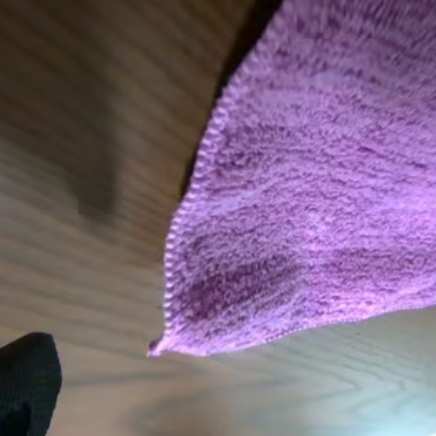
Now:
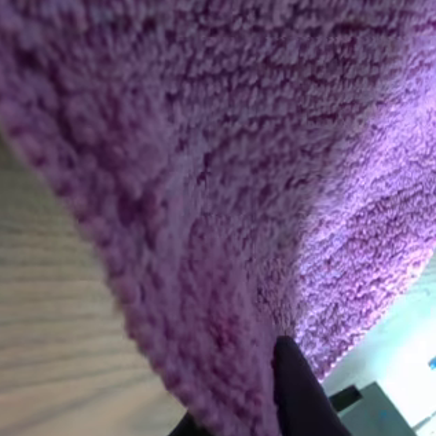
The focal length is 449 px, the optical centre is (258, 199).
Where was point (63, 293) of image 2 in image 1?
[154, 283]
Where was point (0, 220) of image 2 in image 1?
[152, 225]
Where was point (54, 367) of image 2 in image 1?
[118, 340]
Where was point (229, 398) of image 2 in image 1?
on the gripper
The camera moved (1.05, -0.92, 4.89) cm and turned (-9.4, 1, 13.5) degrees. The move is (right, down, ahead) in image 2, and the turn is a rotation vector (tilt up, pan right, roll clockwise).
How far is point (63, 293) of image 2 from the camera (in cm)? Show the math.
Same point in image 1: (154, 283)
Lens distortion: small
Corrected for the turn = (154, 283) rotated by (9.4, -1, -13.5) degrees = (162, 232)
Shift in x = 162 − 63 = 99 px
Pixels from centre = 162 − 258 = -96 px
Depth = (focal length × move right − pixels from centre × move ahead) ÷ shift = (449 × 1.05 − (-96) × 4.89) ÷ 99 = (471.45 − (-469.44)) ÷ 99 = 940.89 ÷ 99 = 9.5 cm
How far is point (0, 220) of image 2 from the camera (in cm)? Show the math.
Same point in image 1: (152, 225)
Lens distortion: small
Corrected for the turn = (152, 225) rotated by (9.4, -1, -13.5) degrees = (144, 177)
Shift in x = 144 − 0 = 144 px
Pixels from centre = 144 − 258 = -114 px
Depth = (focal length × move right − pixels from centre × move ahead) ÷ shift = (449 × 1.05 − (-114) × 4.89) ÷ 144 = (471.45 − (-557.46)) ÷ 144 = 1028.91 ÷ 144 = 7.1 cm
